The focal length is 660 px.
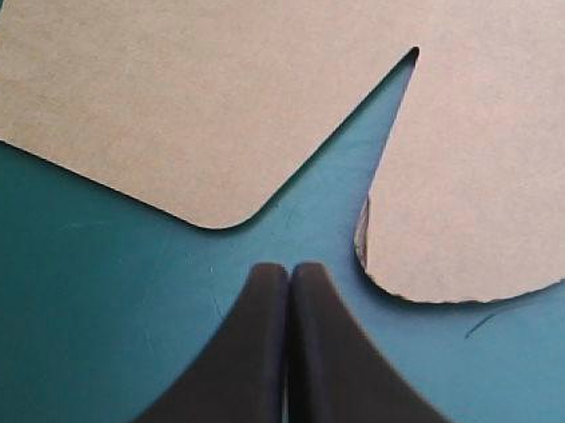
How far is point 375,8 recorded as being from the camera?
246mm

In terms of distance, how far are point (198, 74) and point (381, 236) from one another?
3.60 inches

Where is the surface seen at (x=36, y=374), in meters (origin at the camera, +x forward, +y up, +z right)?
(0.221, -0.052, -0.079)

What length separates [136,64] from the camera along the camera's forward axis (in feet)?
0.816

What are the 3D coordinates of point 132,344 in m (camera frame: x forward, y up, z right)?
(0.222, -0.043, -0.049)

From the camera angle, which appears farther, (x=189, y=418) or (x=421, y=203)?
(x=421, y=203)

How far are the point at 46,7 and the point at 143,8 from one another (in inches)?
1.56

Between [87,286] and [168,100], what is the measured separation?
72 mm

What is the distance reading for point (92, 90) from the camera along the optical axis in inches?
9.72

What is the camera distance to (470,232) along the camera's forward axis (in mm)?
224

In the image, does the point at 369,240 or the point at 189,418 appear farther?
the point at 369,240

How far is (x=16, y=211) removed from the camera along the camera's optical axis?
23.7 cm

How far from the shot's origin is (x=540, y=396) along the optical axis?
212 mm

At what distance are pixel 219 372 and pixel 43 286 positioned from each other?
162mm

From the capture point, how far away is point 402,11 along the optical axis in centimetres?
24.5

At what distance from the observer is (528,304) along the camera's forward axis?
0.219 m

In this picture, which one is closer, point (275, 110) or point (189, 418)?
point (189, 418)

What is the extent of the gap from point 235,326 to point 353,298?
0.131m

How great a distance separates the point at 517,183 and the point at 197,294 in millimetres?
115

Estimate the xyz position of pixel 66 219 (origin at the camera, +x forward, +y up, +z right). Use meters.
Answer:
(0.235, -0.003, -0.076)

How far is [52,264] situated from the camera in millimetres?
231
